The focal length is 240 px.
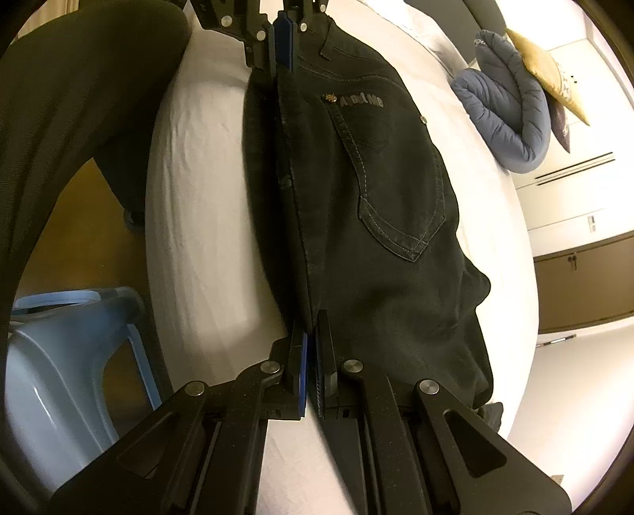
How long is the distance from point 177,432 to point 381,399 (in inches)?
2.37

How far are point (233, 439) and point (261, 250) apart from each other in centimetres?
11.3

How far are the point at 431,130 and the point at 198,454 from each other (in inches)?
21.34

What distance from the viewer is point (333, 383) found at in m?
0.08

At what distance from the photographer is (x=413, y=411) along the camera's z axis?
64 millimetres

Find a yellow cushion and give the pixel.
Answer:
(550, 75)

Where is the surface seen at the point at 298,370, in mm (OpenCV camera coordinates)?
(-6, 40, 81)

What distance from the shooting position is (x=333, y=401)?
2.73 inches

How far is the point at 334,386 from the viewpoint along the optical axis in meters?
0.07

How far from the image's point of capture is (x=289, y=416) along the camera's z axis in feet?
0.22

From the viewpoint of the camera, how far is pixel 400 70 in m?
0.40

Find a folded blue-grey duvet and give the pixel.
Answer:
[511,115]

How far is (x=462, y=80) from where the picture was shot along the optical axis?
0.62m

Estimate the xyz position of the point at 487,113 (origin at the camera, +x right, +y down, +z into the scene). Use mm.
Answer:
(647, -546, 616)

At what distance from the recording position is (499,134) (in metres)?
0.63

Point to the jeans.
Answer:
[377, 206]

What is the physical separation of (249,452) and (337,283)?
0.13 m
